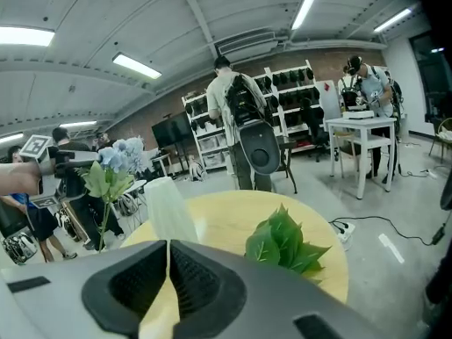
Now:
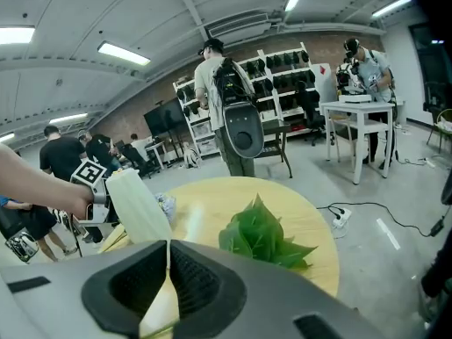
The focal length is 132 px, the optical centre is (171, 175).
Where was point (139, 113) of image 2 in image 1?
[147, 125]
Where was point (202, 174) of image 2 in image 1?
[206, 187]
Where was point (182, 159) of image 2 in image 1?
[187, 172]
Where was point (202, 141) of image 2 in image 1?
[207, 155]
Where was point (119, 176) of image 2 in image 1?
[159, 184]
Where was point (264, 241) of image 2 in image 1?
[288, 243]
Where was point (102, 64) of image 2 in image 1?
[114, 75]
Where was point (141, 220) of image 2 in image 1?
[176, 227]
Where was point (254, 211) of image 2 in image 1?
[279, 218]
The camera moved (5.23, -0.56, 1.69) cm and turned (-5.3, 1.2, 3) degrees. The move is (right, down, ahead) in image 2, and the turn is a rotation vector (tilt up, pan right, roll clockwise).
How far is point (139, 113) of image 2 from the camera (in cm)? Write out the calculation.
Same point in image 1: (147, 125)
Lens distortion: small
With the camera's turn undone = (147, 125) rotated by (5.3, -1.2, -3) degrees = (140, 112)
Shift in x = 140 − 139 = 1 px, too small to triangulate
Depth ≈ 395.8 cm
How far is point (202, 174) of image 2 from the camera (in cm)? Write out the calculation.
Same point in image 1: (206, 187)
Lens distortion: small
With the camera's turn undone = (206, 187) rotated by (5.3, -1.2, -3) degrees = (203, 173)
Shift in x = 203 − 202 = 1 px, too small to triangulate
Depth ≈ 250.5 cm
